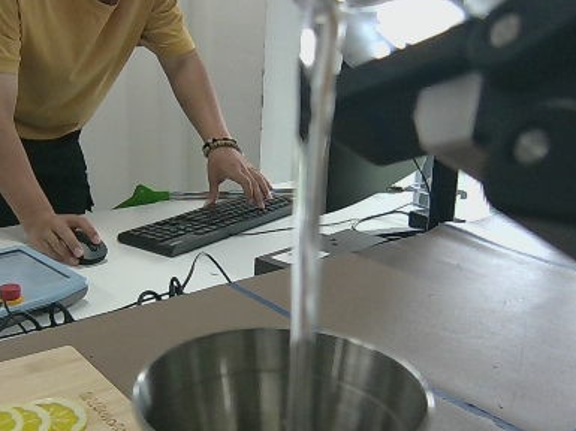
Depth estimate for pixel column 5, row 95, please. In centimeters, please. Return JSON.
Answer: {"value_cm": 129.6}
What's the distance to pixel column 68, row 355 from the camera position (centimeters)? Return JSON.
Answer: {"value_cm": 57.5}
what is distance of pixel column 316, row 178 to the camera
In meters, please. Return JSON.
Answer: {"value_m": 0.138}
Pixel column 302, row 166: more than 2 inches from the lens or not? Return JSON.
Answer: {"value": true}
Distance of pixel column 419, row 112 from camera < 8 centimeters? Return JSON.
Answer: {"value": false}
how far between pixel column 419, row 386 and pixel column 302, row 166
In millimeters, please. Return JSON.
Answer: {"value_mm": 50}
